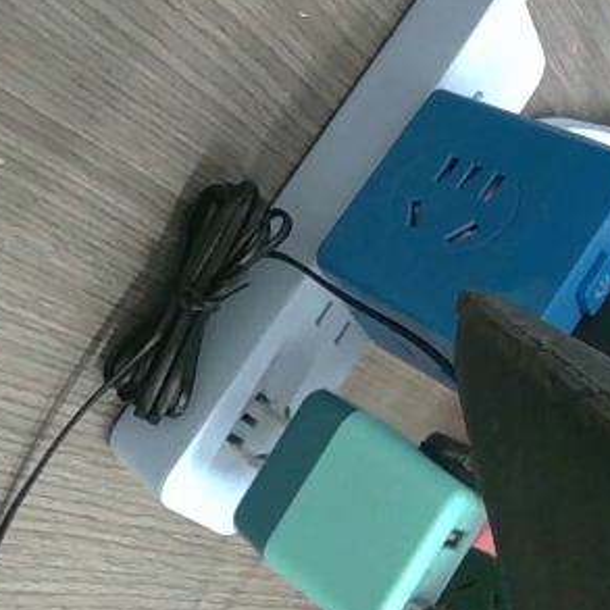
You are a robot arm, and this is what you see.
1. If the image is covered over from the top downward, is the teal charger at pixel (363, 523) hidden before the pale power strip at pixel (282, 346)?
no
2. In standard image coordinates, where y grows downward, which of the teal charger at pixel (363, 523) or the pale power strip at pixel (282, 346) has the smaller y value?
the pale power strip
